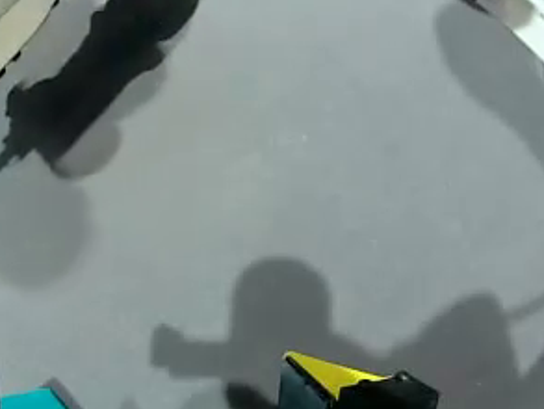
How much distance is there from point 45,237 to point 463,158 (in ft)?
1.248

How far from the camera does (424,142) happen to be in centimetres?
33.8

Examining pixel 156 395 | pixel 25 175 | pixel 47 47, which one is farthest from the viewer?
pixel 47 47

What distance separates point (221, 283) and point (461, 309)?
0.665 feet

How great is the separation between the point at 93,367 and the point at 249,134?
8.96 inches

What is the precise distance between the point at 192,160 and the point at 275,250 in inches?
3.93

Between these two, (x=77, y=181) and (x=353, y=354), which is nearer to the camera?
(x=353, y=354)

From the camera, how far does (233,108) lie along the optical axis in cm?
33.6

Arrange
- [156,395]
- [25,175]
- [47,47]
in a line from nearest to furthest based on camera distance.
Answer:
[156,395] → [25,175] → [47,47]

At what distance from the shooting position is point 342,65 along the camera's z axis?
1.170 feet

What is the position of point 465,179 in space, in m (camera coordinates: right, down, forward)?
(0.181, -0.023, 0.330)

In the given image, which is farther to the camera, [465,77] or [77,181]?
[465,77]

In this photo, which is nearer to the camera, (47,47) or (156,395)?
(156,395)

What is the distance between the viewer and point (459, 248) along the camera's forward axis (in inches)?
12.25

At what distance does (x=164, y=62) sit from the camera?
1.143 ft

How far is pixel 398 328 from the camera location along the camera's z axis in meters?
0.288

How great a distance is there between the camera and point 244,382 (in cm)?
26.9

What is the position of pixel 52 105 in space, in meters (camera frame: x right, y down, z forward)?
(-0.207, -0.100, 0.329)

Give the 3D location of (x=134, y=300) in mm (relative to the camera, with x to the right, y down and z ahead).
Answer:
(-103, 74, 281)

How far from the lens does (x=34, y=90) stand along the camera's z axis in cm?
33.4

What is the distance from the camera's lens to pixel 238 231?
11.93 inches

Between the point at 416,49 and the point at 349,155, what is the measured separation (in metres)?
0.155

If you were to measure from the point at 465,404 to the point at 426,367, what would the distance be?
0.185 ft
